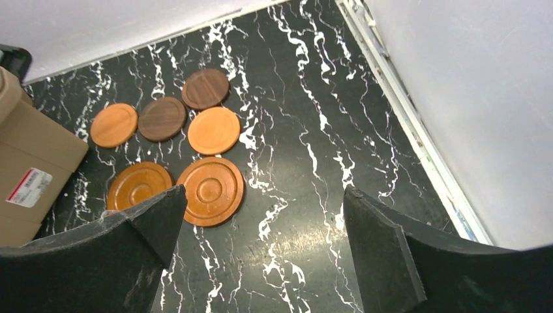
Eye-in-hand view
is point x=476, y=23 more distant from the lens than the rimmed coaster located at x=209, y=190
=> no
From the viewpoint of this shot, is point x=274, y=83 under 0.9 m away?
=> yes
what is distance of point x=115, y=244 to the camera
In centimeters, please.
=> 8.5
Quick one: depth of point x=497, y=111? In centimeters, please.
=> 30.7
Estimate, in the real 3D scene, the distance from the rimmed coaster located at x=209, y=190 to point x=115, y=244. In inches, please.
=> 13.9
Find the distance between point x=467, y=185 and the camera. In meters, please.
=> 0.393
